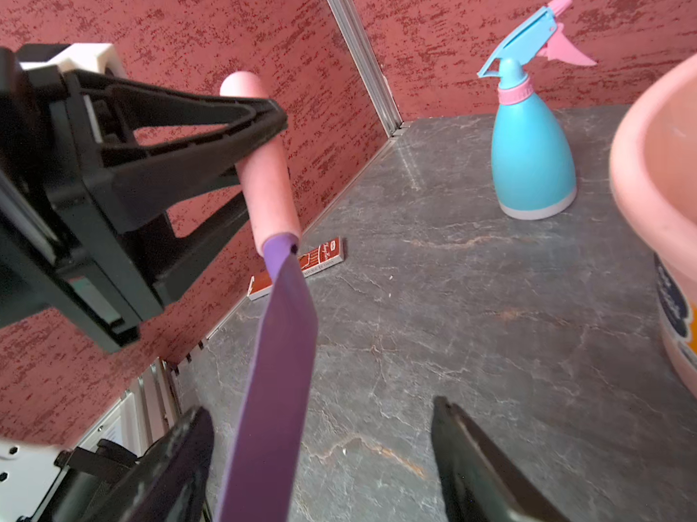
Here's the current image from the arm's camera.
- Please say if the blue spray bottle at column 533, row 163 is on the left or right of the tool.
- right
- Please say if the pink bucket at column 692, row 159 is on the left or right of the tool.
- right
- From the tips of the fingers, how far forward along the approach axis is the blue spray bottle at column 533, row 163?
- 11.6 in
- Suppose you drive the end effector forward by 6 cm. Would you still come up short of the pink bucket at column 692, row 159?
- yes
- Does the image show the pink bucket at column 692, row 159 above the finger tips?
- yes
